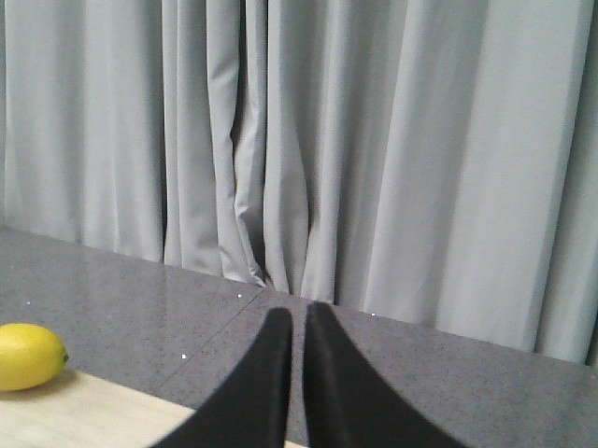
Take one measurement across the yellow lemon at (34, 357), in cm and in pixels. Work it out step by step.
Real size ≈ 5.9 cm
Edge pixels: (34, 324), (34, 385)
Size in the image = 385 − 324 = 61 px
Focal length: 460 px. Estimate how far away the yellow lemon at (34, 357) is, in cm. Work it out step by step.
Depth = focal length × real size / size in the image = 460 × 5.9 / 61 = 44.5 cm
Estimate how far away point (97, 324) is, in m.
0.623
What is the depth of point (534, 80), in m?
0.572
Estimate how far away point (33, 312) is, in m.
0.637
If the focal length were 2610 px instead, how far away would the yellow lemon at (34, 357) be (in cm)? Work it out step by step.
Depth = focal length × real size / size in the image = 2610 × 5.9 / 61 = 252.4 cm
